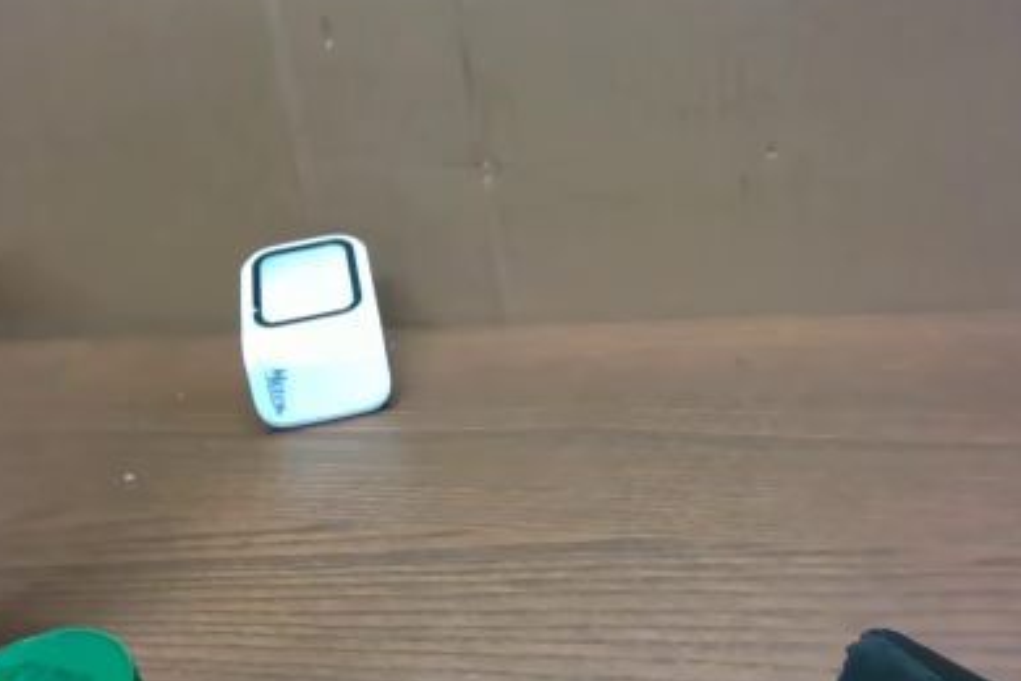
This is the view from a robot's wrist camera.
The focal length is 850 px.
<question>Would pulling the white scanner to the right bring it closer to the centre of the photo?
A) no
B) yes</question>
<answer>B</answer>
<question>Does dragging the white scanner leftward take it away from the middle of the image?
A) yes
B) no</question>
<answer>A</answer>
